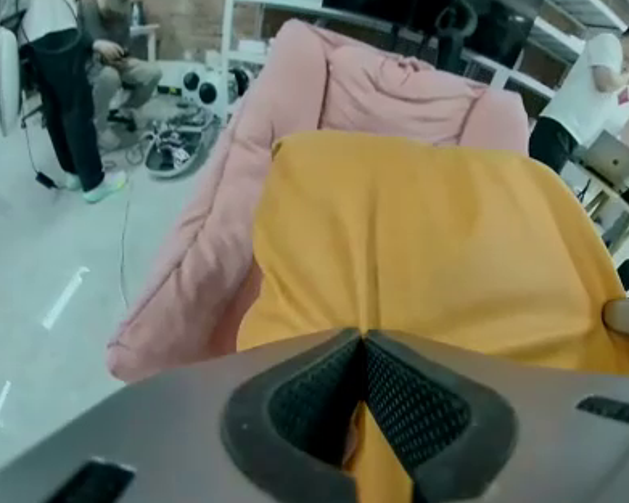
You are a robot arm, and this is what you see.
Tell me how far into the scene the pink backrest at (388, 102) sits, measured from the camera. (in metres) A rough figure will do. 0.46
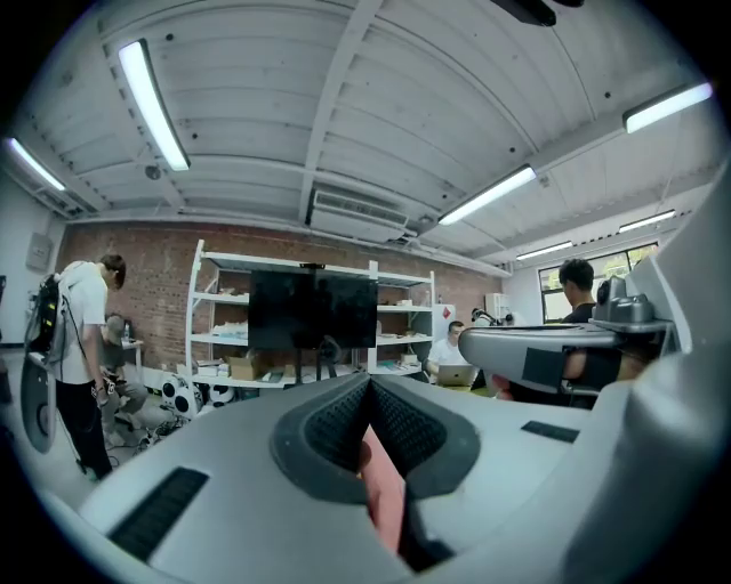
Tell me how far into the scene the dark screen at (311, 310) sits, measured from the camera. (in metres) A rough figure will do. 1.53
